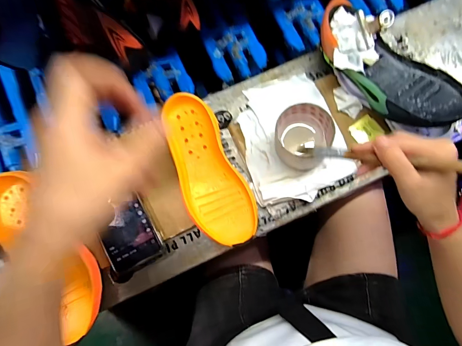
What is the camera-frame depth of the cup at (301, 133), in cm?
43.3
